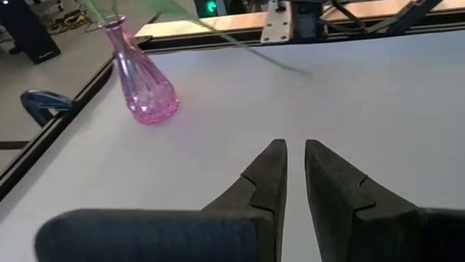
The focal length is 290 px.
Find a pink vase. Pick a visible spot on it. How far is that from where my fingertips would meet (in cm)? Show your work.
Where the fingertips would meet: at (298, 154), depth ≈ 11.0 cm
Pink vase: at (151, 97), depth ≈ 39.0 cm
Forward = object depth - fingertip depth = 39.0 - 11.0 = 28.0 cm
Right of the fingertips ≈ -17.5 cm
Down from the fingertips ≈ -2.9 cm
Straight-line distance = sqrt(forward^2 + right^2 + down^2) = sqrt(28.0^2 + (-17.5)^2 + (-2.9)^2) = 33.1 cm
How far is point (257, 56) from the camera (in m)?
0.490
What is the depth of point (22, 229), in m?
0.306
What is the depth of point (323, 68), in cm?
43.5
